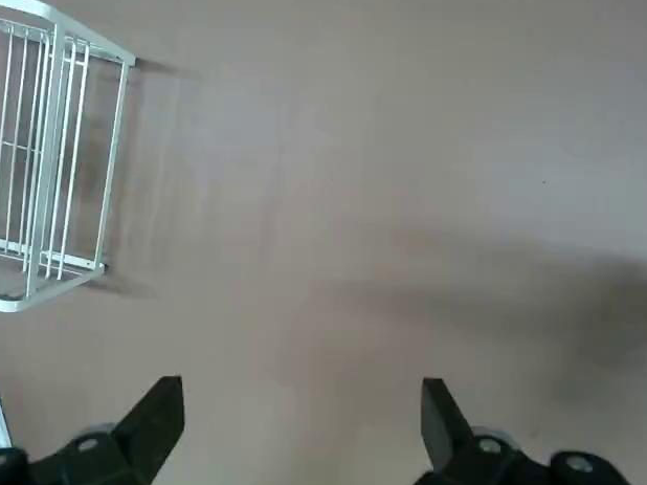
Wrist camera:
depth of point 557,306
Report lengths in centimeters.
59.7 cm.

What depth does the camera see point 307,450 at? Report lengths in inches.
25.4 in.

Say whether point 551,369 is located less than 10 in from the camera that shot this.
No.

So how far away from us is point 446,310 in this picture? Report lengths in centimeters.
60.3 cm.

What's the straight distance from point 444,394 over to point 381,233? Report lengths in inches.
18.5 in.

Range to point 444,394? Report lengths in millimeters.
124 mm.

